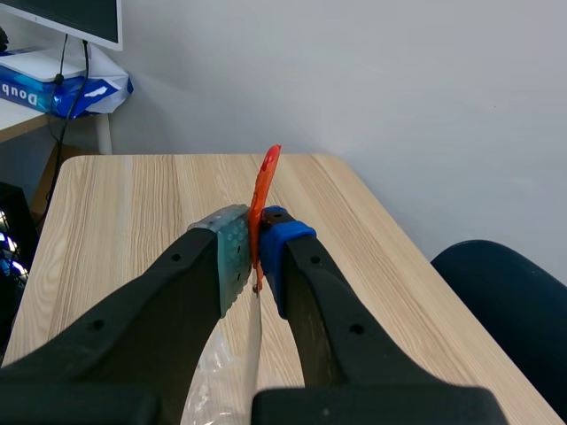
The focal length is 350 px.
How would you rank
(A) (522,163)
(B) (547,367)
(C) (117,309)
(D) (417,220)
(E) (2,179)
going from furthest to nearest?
(E) (2,179) → (D) (417,220) → (A) (522,163) → (B) (547,367) → (C) (117,309)

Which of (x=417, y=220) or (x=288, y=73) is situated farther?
(x=417, y=220)

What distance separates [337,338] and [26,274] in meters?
1.320

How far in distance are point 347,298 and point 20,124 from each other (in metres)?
0.882

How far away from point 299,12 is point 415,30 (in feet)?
0.768

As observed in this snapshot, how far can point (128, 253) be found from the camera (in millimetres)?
501

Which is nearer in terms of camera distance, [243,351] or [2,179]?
[243,351]

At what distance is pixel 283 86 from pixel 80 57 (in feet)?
1.696

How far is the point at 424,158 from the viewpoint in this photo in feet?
2.558

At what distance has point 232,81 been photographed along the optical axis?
0.817m

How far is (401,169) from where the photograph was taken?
2.653ft

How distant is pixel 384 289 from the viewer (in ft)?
1.727

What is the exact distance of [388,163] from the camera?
0.811 meters

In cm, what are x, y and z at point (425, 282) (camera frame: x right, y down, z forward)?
(21.8, 11.4, 55.2)

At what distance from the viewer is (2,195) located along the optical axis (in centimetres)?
89.8

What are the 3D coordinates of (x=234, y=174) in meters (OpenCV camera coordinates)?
(-0.111, -0.073, 0.707)

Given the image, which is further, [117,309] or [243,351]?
[243,351]

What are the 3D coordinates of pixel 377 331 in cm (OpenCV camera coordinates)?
(1.7, 2.3, 6.4)

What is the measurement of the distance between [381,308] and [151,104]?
77.4 centimetres

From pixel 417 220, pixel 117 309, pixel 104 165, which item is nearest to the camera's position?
pixel 117 309

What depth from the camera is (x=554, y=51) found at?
1.987 feet

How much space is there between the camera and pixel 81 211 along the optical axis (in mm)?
553

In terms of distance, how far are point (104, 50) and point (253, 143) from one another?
438mm
